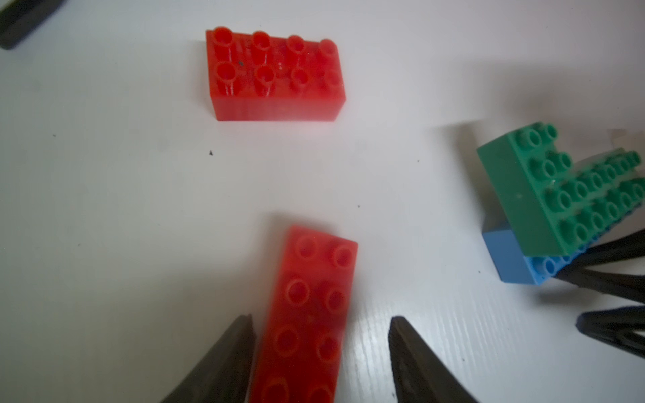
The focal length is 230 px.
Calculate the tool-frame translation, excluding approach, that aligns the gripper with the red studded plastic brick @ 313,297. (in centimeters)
0.3 centimetres left / 1.7 centimetres up
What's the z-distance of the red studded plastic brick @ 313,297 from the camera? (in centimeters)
8.8 centimetres
